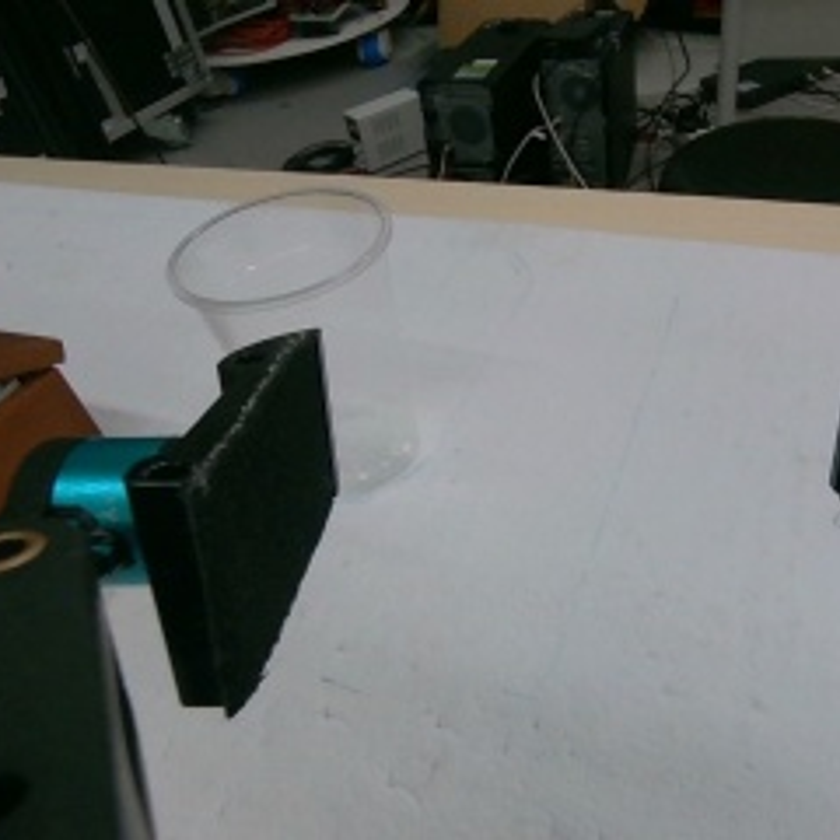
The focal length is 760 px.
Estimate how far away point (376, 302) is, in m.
0.239
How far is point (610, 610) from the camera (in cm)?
23.6
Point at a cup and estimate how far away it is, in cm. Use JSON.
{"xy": [281, 271], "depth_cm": 26.5}
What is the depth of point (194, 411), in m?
0.330
